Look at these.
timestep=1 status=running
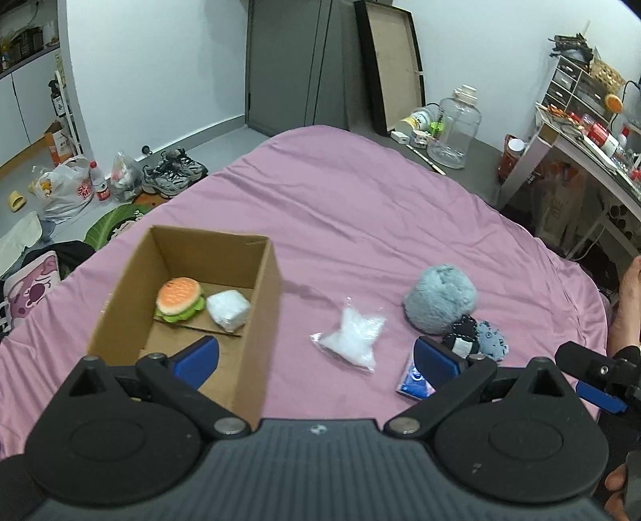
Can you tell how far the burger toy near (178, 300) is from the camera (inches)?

~13 inches.

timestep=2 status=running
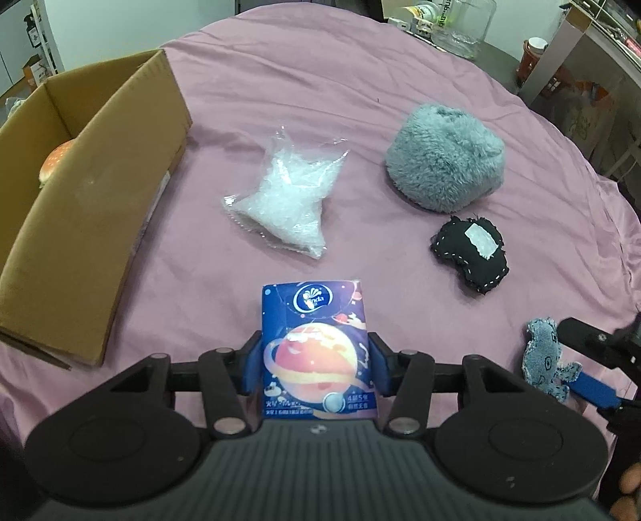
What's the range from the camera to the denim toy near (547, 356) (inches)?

~6 inches.

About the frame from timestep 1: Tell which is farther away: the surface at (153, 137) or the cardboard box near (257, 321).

The surface at (153, 137).

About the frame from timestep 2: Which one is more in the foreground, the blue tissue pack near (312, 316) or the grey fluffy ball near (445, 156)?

The blue tissue pack.

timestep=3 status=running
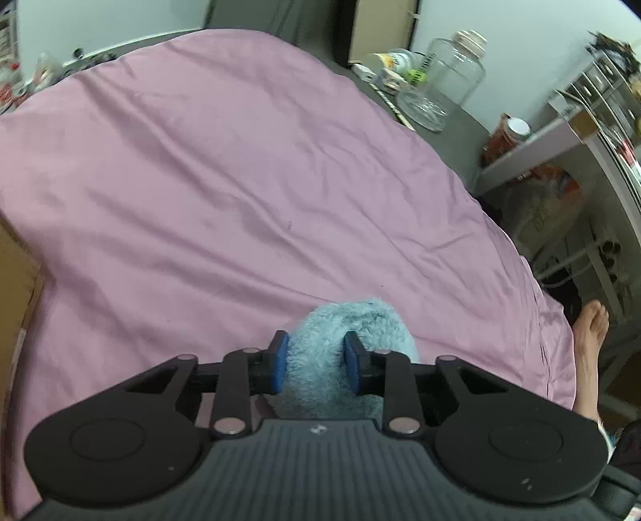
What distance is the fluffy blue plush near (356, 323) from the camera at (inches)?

~6 inches.

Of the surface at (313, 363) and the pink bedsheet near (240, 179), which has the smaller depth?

The surface at (313, 363).

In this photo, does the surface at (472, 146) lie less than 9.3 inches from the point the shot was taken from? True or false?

False.

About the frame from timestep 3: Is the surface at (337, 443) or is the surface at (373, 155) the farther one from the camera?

The surface at (373, 155).

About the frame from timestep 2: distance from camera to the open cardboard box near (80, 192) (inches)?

~4 inches.

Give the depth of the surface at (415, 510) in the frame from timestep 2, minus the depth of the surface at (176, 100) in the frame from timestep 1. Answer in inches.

-45 inches.

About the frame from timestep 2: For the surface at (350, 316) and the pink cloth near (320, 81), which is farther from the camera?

The pink cloth near (320, 81).

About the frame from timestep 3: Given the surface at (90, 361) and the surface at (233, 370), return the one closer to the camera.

The surface at (233, 370).

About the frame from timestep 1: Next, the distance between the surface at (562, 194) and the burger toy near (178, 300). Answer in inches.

~40 inches.

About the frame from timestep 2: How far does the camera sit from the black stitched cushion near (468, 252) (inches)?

~7 inches.

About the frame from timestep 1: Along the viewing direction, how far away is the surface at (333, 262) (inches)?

~16 inches.

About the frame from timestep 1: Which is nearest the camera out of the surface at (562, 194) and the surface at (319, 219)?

The surface at (319, 219).

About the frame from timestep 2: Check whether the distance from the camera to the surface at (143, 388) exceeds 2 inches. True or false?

True.

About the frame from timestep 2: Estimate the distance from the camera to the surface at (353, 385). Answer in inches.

~4 inches.

